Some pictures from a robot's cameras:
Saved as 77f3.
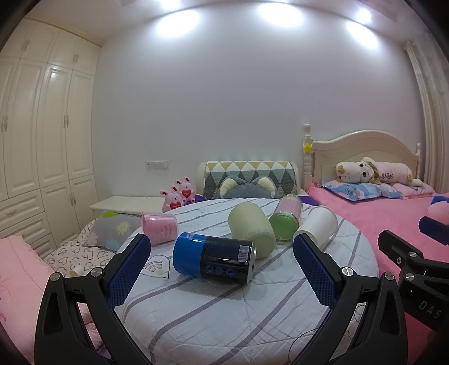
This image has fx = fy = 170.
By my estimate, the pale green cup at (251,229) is 27.3cm from the camera.
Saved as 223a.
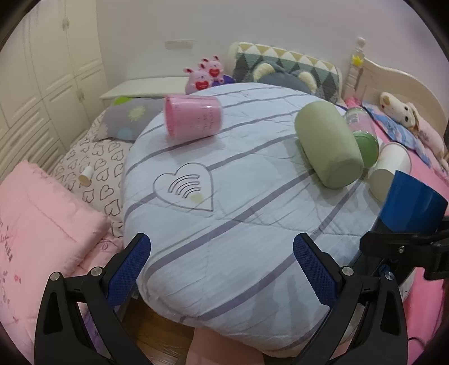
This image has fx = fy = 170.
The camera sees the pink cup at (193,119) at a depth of 19.1cm.
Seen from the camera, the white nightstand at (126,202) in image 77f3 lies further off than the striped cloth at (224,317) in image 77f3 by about 126.4cm.
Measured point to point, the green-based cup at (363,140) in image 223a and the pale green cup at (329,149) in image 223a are 9.3cm apart.
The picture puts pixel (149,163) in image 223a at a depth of 19.9cm.
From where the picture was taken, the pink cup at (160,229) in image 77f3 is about 31.1cm away.
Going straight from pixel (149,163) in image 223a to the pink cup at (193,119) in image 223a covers 7.5cm.
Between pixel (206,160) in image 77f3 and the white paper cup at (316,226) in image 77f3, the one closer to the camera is the white paper cup at (316,226) in image 77f3.
